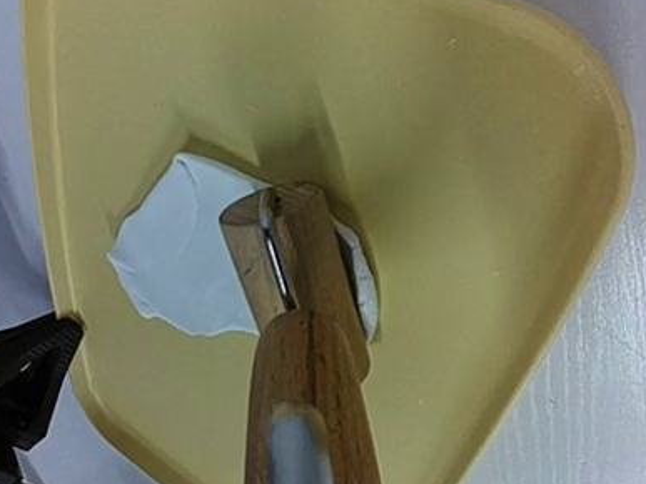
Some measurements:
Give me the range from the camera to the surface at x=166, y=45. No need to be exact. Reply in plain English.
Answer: Its depth is about 7 inches.
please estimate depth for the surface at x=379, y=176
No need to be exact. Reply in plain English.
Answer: Roughly 6 inches.
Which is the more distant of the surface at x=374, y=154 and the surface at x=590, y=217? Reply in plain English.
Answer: The surface at x=374, y=154 is deeper.
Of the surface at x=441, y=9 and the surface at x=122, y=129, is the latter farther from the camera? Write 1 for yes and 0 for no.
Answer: 1
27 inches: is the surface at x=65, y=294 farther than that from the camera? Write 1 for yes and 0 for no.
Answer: 0
